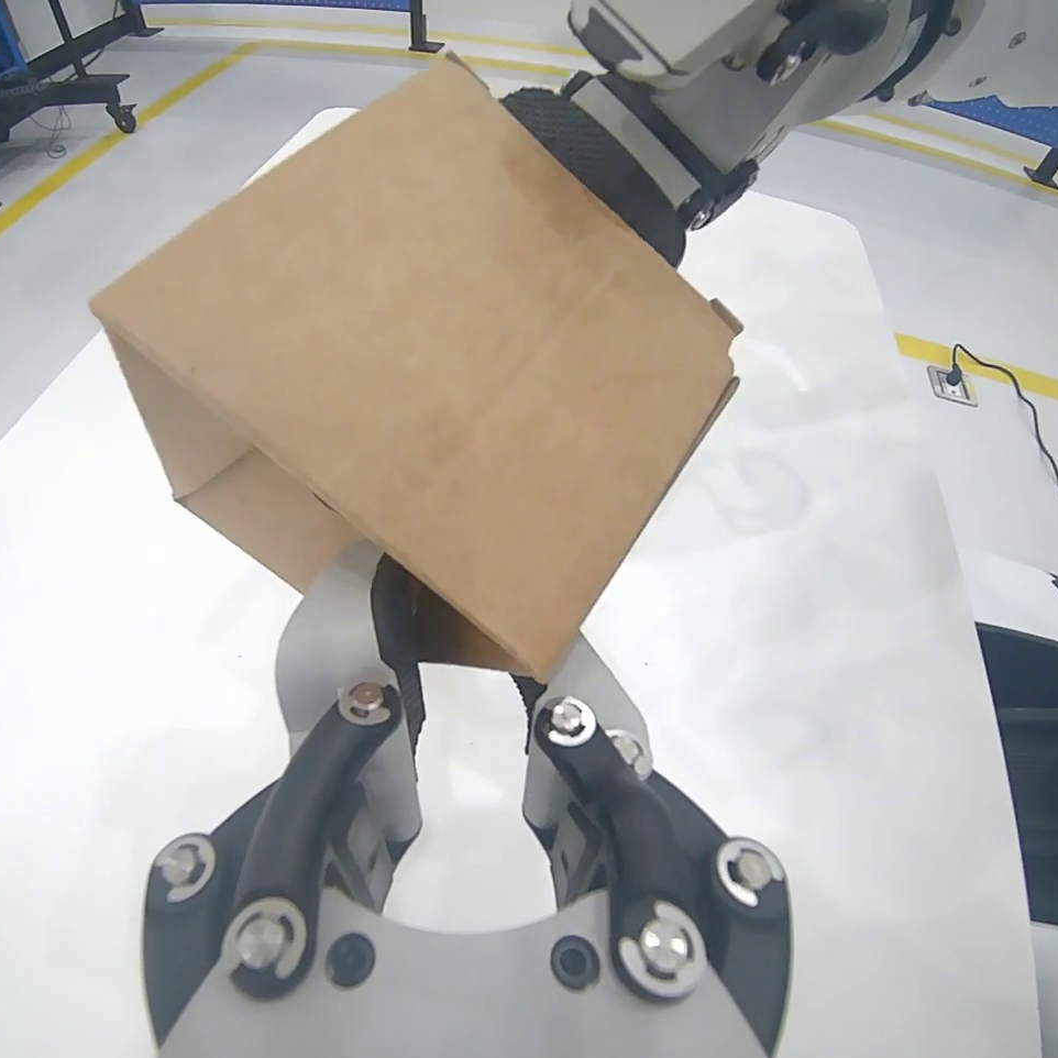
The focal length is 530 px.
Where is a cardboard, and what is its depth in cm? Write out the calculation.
Location: (496, 373)
Opposite edges: (230, 199), (619, 561)
Size in the image = √((619 - 230)² + (561 - 199)²) = 531 px
Actual size ≈ 9.5 cm
Depth = focal length × actual size / size in the image = 530 × 9.5 / 531 = 9.5 cm
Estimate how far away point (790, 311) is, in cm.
43.4
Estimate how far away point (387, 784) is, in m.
0.088
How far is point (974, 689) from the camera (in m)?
0.275
